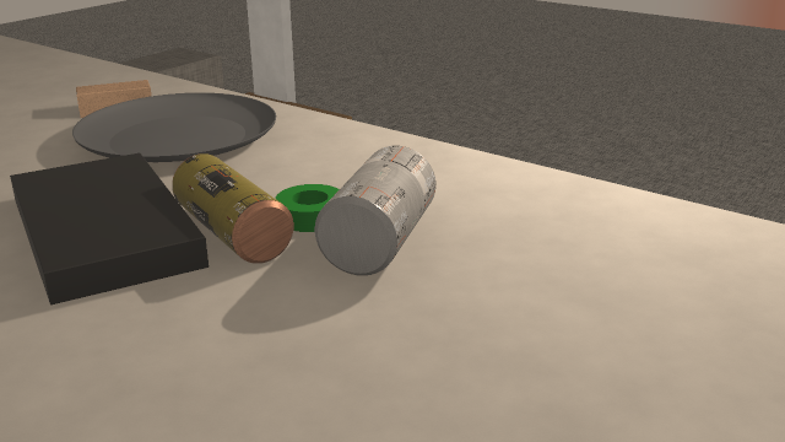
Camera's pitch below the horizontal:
25°
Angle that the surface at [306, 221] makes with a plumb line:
0°
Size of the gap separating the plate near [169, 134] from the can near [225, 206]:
3 inches
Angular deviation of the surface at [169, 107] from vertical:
67°
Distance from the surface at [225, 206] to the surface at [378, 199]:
5 inches
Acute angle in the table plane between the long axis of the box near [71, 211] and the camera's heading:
28°
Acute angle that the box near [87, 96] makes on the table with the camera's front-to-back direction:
70°
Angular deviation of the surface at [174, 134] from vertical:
90°
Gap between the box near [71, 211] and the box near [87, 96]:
9 inches
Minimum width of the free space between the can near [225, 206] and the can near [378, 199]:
1 inch
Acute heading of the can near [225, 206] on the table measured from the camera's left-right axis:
56°
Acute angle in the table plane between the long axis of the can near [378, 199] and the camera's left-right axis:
73°
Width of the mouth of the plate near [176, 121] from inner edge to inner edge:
8 inches
